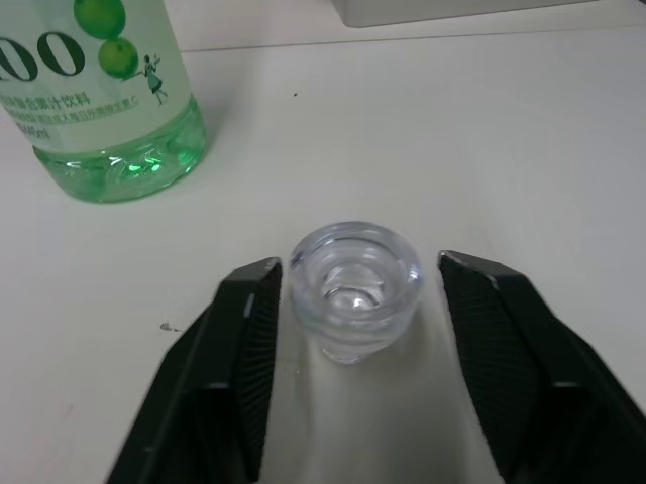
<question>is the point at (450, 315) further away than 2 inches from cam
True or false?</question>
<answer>true</answer>
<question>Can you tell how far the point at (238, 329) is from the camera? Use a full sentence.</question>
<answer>The camera is separated from the point at (238, 329) by 2.6 inches.</answer>
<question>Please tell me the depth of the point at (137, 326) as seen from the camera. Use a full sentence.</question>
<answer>The distance between the lens and the point at (137, 326) is 4.3 inches.</answer>
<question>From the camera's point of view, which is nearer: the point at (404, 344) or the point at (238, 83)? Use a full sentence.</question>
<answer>Of the point at (404, 344) and the point at (238, 83), the camera is closer to the point at (404, 344).</answer>
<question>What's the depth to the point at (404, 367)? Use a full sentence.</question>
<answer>From where the picture was taken, the point at (404, 367) is about 3.7 inches away.</answer>
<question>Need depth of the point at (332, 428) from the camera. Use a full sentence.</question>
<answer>The camera sees the point at (332, 428) at a depth of 3.5 inches.</answer>
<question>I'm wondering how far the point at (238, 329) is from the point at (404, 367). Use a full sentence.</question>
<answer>Going straight from the point at (404, 367) to the point at (238, 329) covers 1.8 inches.</answer>
